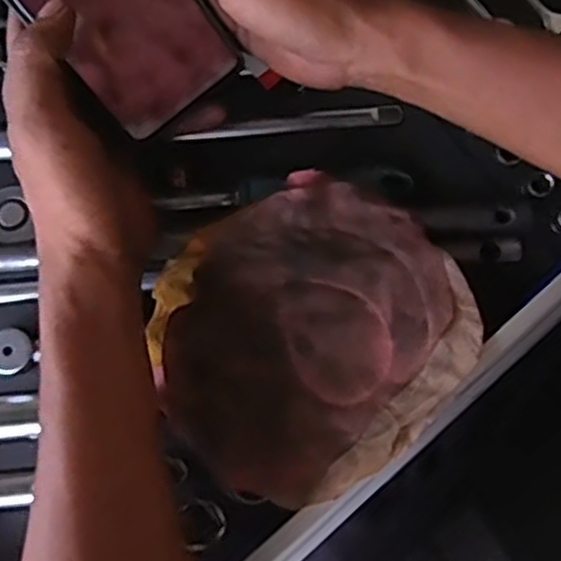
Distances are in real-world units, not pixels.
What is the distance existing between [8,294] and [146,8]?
7.07 inches

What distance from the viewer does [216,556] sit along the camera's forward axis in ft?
1.332

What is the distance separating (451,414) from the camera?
1.288 feet

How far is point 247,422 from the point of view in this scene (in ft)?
1.362

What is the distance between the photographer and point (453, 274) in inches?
15.87

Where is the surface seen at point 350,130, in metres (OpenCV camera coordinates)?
(0.043, -0.092, 0.446)

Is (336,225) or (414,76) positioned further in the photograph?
(336,225)

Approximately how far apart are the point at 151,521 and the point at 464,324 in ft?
0.593

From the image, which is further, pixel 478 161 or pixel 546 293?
pixel 478 161

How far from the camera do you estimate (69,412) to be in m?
0.355

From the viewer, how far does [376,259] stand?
408 millimetres

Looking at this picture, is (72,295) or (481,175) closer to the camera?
(72,295)

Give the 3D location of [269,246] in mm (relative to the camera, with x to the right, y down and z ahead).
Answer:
(-6, -20, 410)

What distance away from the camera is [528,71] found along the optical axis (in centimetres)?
34.5

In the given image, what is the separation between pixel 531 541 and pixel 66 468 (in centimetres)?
24.4

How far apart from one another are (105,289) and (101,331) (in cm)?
2.0

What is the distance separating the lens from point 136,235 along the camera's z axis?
1.273 ft

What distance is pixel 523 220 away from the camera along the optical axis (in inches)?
16.40

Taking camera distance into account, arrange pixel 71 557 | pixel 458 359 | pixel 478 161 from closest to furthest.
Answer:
pixel 71 557 < pixel 458 359 < pixel 478 161

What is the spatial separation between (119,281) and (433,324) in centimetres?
16.3

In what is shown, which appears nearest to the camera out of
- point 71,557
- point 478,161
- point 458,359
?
point 71,557

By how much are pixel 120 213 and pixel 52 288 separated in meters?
0.046

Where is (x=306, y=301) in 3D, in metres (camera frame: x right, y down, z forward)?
(0.015, 0.010, 0.411)
